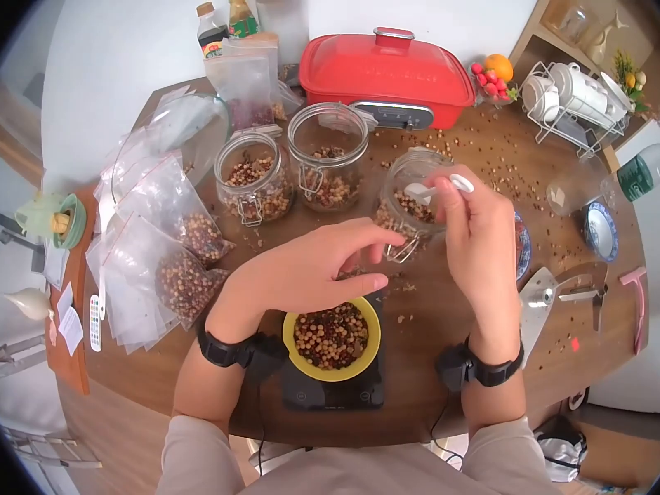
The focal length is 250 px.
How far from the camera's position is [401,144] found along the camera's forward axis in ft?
1.430

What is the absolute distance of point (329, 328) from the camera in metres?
0.315

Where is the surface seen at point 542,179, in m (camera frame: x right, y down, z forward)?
(0.477, -0.156, 0.406)

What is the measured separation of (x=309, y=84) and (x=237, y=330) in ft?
1.273

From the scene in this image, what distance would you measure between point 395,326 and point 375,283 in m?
0.163

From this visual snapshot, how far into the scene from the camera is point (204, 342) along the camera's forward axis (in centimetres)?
21.6

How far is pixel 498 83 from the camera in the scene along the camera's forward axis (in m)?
0.370

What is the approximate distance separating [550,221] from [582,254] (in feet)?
0.444

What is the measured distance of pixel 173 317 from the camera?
0.356 m

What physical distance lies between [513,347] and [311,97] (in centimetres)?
46.9

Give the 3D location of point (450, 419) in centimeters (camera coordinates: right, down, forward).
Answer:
(18.8, 27.8, 30.3)

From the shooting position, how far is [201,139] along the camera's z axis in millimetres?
447

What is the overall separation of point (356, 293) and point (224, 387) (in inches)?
7.15

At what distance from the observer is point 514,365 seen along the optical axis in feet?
0.624

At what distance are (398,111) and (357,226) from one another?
0.900 ft

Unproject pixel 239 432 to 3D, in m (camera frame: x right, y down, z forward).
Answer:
(-0.138, 0.268, 0.279)

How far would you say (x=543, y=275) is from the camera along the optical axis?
0.346m

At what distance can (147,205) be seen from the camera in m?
0.282
